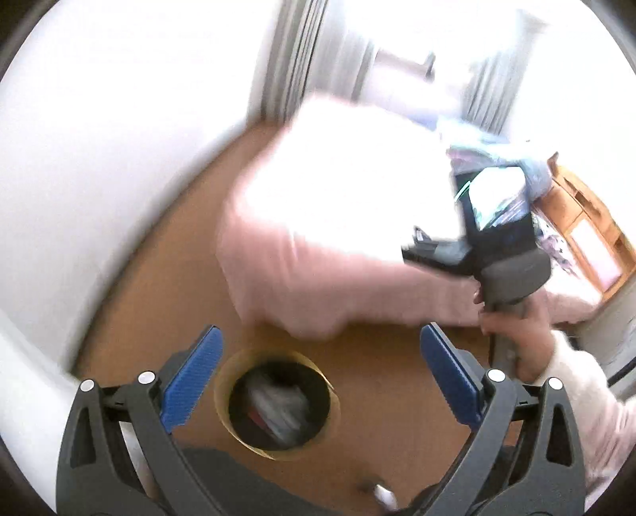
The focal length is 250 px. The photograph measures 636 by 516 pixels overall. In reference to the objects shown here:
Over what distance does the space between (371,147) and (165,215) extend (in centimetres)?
107.9

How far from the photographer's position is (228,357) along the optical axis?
719mm

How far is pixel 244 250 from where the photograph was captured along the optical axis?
0.505 metres

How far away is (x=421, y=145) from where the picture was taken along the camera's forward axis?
128.4cm

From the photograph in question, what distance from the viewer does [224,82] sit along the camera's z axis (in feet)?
3.786

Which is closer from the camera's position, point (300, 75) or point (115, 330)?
point (115, 330)

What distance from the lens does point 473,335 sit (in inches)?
34.43

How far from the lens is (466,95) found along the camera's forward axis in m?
1.855

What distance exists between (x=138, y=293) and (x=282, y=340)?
60.8cm

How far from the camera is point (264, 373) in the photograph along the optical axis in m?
0.576

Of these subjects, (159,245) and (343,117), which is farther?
(343,117)

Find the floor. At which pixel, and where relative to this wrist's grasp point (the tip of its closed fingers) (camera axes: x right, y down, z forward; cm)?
(179, 253), offset (-60.3, -5.9, 81.6)

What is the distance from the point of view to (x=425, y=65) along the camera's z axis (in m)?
1.769

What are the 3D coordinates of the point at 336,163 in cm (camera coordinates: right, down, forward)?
(6.7, -33.2, 79.7)

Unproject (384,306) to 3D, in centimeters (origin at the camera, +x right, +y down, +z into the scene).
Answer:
(16.2, 11.3, 55.9)

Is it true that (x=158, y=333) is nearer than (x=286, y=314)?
No

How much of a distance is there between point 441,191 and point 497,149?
140.3cm

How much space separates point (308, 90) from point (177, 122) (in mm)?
1815
